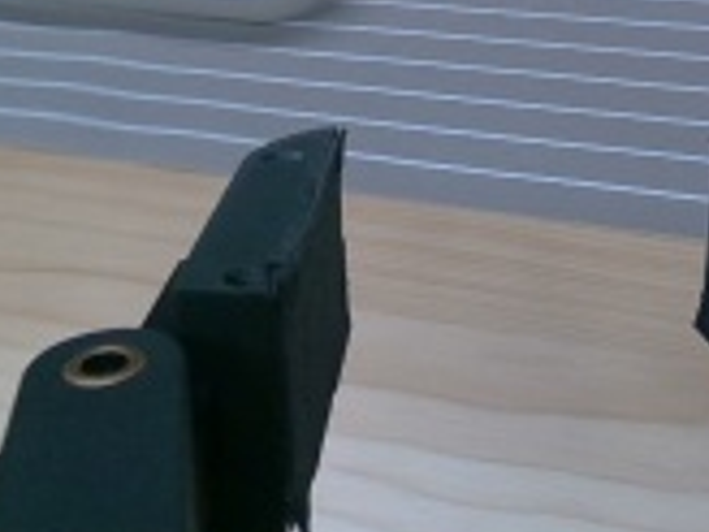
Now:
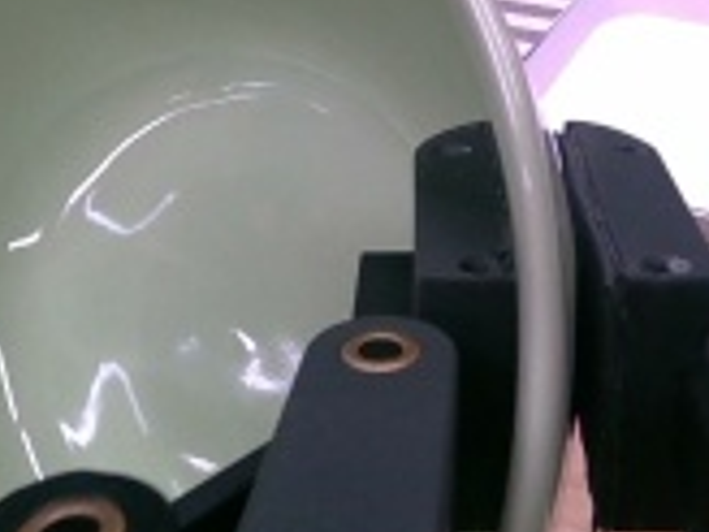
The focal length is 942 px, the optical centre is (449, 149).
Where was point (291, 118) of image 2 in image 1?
out of view
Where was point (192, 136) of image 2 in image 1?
out of view
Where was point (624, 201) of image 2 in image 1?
on the gripper
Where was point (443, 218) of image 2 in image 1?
on the gripper
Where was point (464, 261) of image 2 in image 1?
on the gripper
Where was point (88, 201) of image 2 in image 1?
out of view
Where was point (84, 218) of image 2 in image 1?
out of view
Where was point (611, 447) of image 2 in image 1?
on the gripper
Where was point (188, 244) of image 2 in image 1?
out of view
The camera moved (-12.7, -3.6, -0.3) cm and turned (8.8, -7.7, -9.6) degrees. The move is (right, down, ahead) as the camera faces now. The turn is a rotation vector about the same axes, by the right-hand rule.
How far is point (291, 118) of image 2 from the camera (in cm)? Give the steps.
Match in image 1: out of view, so can't triangulate
Depth by eye ≈ 15.3 cm
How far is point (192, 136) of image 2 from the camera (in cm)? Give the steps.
Match in image 1: out of view, so can't triangulate
Depth by eye ≈ 16.0 cm
